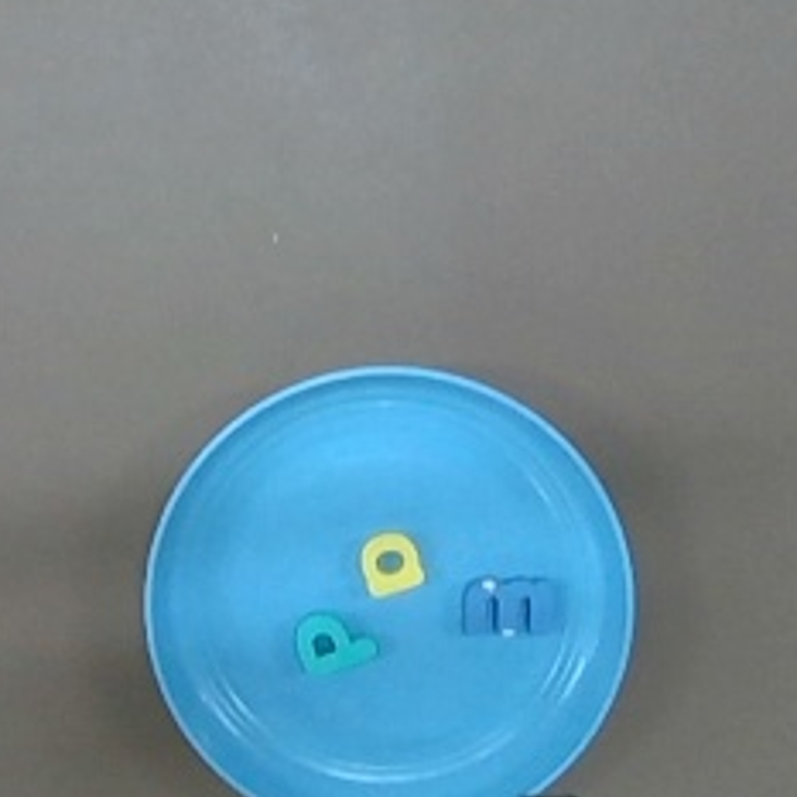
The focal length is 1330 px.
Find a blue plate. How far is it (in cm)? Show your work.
Position in the image: (364, 702)
Edge pixels: (145, 605), (631, 605)
Span in pixels = 631 − 145 = 486 px
Real span ≈ 19.7 cm
Distance = focal length × real span ÷ span in pixels = 1330 × 19.7 ÷ 486 = 53.9 cm
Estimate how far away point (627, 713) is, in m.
0.560
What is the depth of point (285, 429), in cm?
55.0
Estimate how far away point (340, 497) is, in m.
0.554
